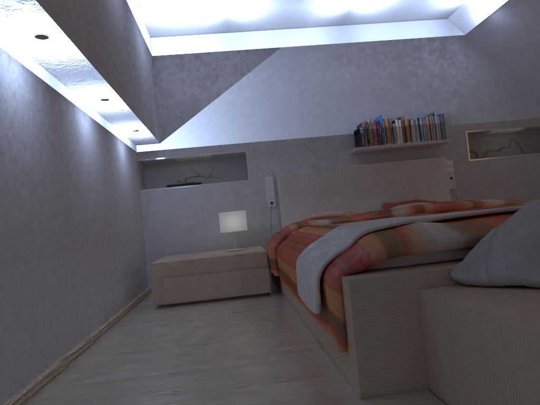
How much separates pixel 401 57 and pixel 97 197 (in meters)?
3.25

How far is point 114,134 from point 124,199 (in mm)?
498

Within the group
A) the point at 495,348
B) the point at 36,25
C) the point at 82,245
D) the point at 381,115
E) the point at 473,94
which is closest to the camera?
the point at 495,348

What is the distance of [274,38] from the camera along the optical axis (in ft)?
14.8

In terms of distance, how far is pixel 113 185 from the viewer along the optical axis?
3.32 metres

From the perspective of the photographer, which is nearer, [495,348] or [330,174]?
[495,348]

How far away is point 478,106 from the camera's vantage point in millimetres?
4675

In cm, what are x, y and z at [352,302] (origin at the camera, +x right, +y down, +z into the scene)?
(25, 30, 141)

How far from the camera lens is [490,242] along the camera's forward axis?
144cm

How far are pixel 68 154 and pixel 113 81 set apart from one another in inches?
19.8

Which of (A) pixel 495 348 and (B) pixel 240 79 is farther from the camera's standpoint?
(B) pixel 240 79

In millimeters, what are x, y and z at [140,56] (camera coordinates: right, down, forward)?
(-1023, -1151, 3679)

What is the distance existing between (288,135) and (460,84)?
5.93 feet

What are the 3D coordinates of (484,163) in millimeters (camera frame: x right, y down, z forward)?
(2133, -391, 4653)

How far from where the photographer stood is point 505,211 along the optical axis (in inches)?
67.5

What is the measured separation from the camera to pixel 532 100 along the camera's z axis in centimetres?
473

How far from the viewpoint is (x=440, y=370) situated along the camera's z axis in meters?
1.32

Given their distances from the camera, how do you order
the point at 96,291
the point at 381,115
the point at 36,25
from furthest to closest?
the point at 381,115
the point at 96,291
the point at 36,25

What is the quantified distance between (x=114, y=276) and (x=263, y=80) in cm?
237

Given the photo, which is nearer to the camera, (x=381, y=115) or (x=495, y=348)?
(x=495, y=348)

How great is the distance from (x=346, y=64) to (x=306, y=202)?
143 centimetres

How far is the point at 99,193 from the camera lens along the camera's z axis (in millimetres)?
2955

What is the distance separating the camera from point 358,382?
1.40m
